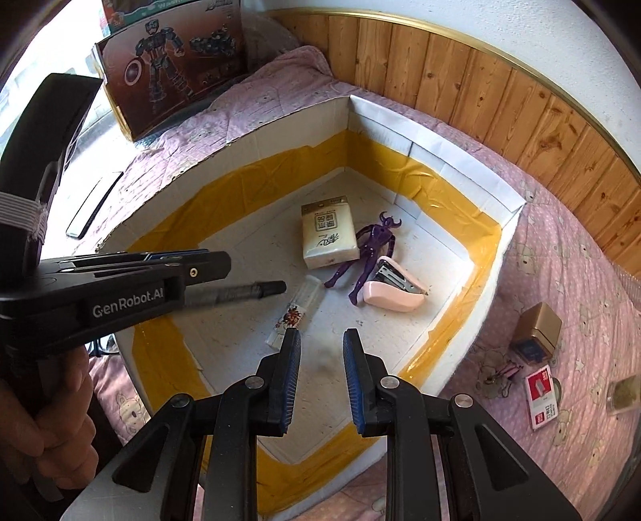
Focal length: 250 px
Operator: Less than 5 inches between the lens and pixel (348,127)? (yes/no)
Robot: No.
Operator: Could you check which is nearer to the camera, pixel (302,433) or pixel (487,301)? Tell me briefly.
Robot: Pixel (487,301), it seems.
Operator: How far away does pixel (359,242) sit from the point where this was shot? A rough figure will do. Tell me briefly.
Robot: Close to 11 inches.
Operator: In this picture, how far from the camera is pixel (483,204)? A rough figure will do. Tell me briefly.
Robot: 8 inches, roughly.
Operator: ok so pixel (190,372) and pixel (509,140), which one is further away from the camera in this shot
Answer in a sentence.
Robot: I think pixel (509,140).
